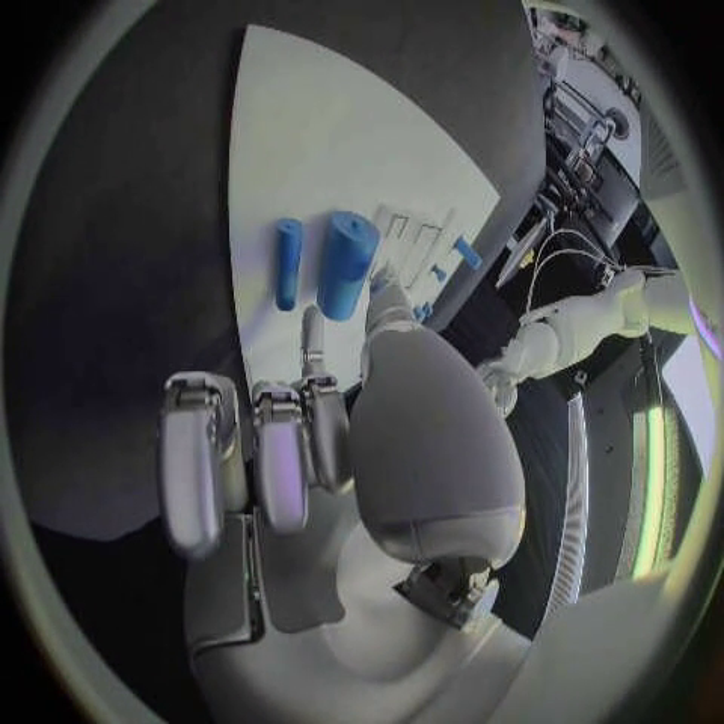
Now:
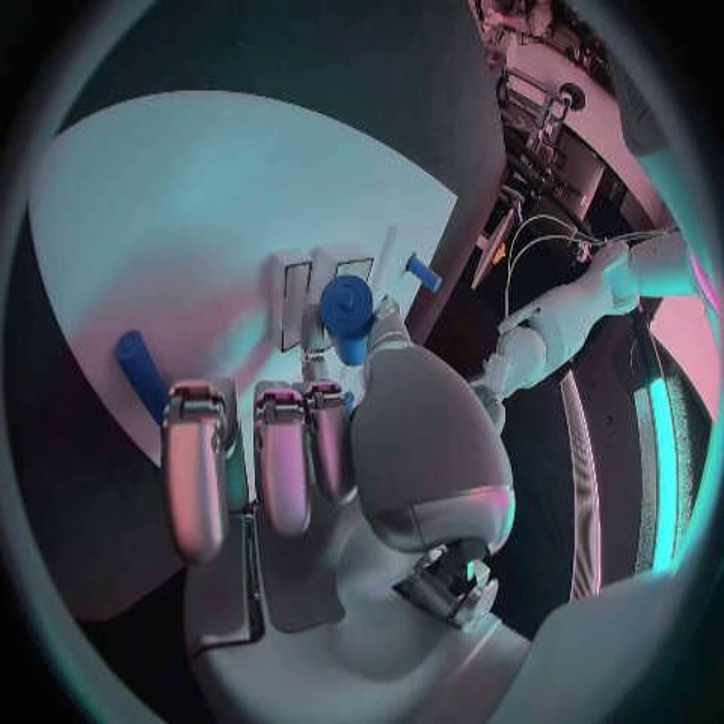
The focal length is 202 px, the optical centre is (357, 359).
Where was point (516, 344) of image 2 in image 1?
[533, 336]
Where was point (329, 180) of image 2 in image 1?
[426, 163]
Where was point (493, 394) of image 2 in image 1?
[508, 376]
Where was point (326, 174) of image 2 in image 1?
[425, 158]
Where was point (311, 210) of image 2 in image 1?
[411, 180]
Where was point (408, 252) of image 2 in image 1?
[458, 232]
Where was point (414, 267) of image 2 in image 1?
[460, 246]
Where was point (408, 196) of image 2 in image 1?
[467, 188]
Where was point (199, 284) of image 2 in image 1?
[338, 203]
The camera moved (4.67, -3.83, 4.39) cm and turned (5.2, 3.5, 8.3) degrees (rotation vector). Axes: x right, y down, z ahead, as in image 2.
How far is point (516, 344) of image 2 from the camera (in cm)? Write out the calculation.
In image 1: (533, 336)
Lens distortion: too large to triangulate
Depth ≈ 27.6 cm
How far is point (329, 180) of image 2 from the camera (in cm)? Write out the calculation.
In image 1: (426, 163)
Lens distortion: too large to triangulate
Depth ≈ 10.3 cm
